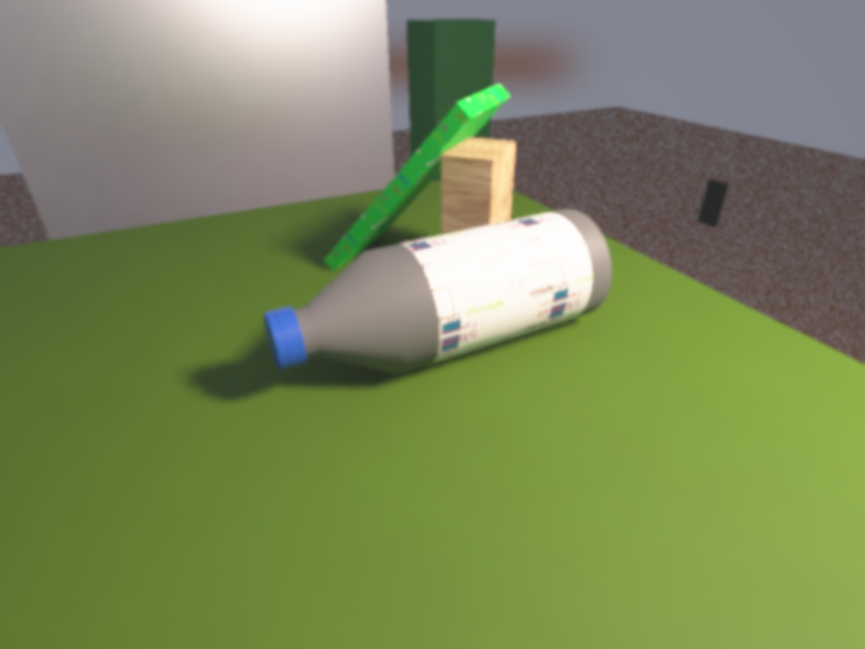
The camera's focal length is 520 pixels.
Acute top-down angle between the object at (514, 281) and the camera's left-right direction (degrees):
28
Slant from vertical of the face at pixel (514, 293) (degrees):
18
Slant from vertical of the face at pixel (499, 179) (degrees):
0
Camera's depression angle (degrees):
32
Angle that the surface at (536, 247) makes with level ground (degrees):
35
